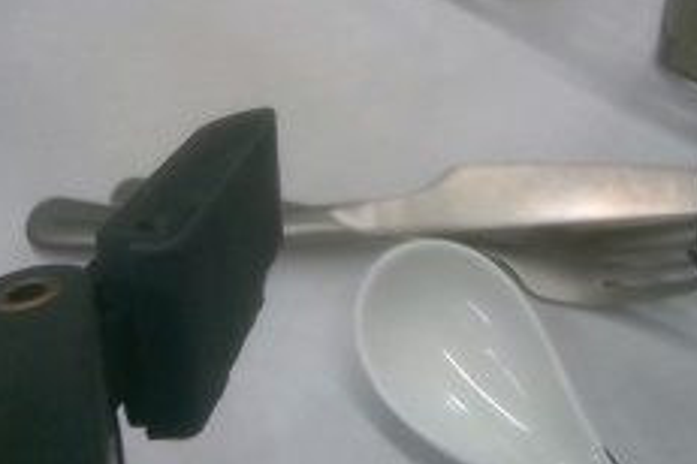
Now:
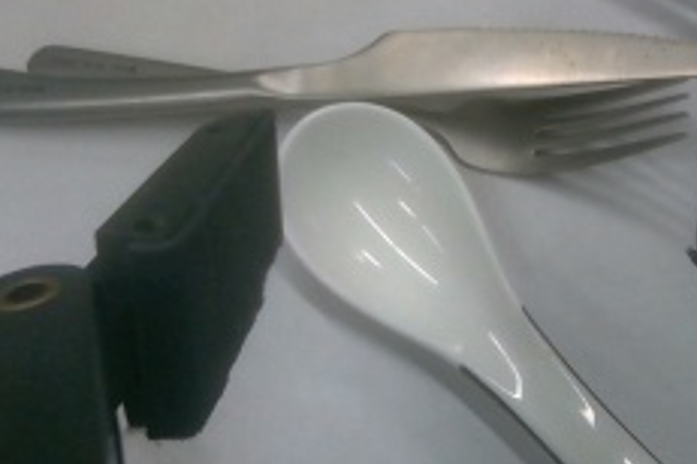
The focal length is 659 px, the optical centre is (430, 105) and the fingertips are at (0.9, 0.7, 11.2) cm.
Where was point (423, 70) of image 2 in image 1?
[492, 204]
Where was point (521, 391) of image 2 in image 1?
out of view
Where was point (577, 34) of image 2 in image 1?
[639, 168]
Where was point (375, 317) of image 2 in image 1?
[461, 462]
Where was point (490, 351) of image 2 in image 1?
out of view
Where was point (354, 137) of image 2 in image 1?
[430, 275]
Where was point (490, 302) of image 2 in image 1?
[571, 442]
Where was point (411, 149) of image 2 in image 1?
[485, 284]
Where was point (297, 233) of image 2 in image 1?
[379, 373]
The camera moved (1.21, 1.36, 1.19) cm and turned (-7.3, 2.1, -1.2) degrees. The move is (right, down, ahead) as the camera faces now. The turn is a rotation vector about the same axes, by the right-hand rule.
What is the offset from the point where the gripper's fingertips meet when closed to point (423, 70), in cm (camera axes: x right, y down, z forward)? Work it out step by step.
In image 1: (492, 204)
Lens distortion: small
With the camera's turn undone = (492, 204) rotated by (7.3, -2.1, 1.2) degrees = (466, 120)
Parallax in y = 120 - 70 = 50 px
Pixels from centre = 120 - 105 = 15 px
Depth = (focal length · move down - pixels from centre · move ahead) / parallax = (659 · 1.36 - 15 · 1.19) / 50 = (896.24 - 17.85) / 50 = 878.39 / 50 = 17.6 cm
Right of the camera = (x - centre x) · depth / focal length = (423 - 430) · 17.6 / 659 = -0.2 cm
Down from the camera = (y - centre y) · depth / focal length = (70 - 105) · 17.6 / 659 = -0.9 cm
Offset = (right, down, depth) - fingertips = (-0.2, -0.9, 17.6) - (0.9, 0.7, 11.2) = (-1.1, -1.6, 6.4) cm
If I closed now, would that point be between the fingertips? no
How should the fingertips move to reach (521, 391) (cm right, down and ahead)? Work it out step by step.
In image 1: out of view, so can't triangulate
Depth by eye ≈ 14.0 cm
Right of the camera = (x - centre x) · depth / focal length = (521 - 430) · 14.0 / 659 = 1.9 cm
Down from the camera = (y - centre y) · depth / focal length = (391 - 105) · 14.0 / 659 = 6.1 cm
Offset = (right, down, depth) - fingertips = (1.9, 6.1, 14.0) - (0.9, 0.7, 11.2) = (1.0, 5.4, 2.8) cm
If I closed now, would that point be between the fingertips? no
